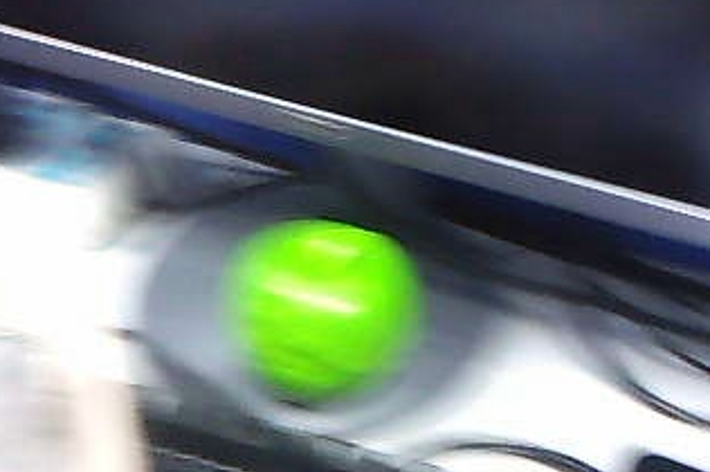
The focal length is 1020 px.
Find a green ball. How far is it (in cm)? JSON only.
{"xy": [324, 306], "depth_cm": 44.5}
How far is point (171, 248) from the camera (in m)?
0.571
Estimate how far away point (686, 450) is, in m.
0.506
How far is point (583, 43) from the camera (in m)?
0.409
